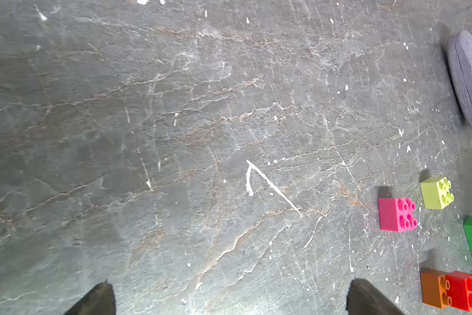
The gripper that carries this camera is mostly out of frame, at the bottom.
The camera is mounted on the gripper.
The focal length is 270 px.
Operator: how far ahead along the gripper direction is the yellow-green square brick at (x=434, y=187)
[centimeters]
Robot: 21.4 centimeters.
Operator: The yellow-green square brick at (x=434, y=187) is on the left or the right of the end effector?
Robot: Right.
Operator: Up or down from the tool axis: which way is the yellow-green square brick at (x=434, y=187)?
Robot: Down.
